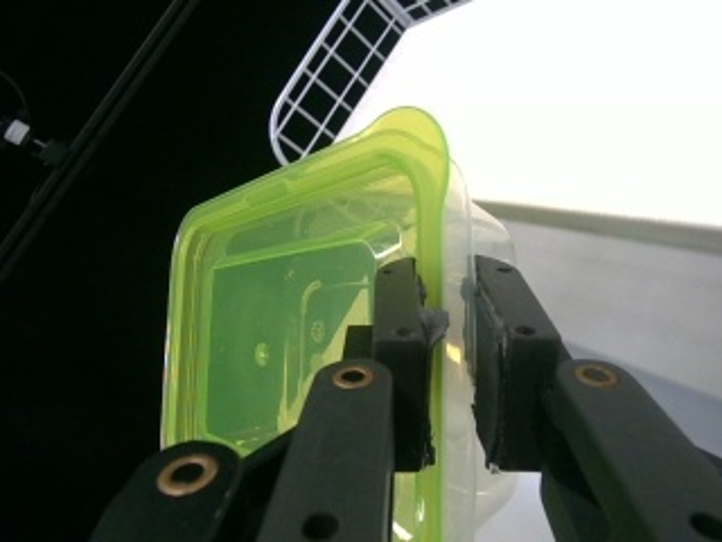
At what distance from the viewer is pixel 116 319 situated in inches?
44.60

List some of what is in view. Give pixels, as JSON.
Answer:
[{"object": "tub", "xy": [296, 328]}]

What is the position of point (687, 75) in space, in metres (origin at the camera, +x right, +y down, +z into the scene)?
(0.103, -0.062, 0.145)

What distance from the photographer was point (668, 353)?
0.946 ft

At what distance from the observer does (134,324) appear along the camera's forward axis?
1.15 metres

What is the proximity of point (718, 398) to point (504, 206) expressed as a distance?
18.8 centimetres

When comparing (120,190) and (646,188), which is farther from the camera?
(120,190)

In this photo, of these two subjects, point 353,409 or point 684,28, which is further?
point 684,28

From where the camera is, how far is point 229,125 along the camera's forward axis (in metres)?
1.15

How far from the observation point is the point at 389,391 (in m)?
0.07

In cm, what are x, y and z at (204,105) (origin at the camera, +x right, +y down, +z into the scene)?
(-34.7, -37.0, 112.4)

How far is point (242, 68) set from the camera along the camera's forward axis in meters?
1.14

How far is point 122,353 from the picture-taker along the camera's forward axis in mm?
1153

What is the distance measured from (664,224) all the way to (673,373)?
0.657 feet

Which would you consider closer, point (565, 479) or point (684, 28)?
point (565, 479)

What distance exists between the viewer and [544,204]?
16.5 cm

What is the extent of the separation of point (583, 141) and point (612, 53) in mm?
42

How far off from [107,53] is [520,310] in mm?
1187
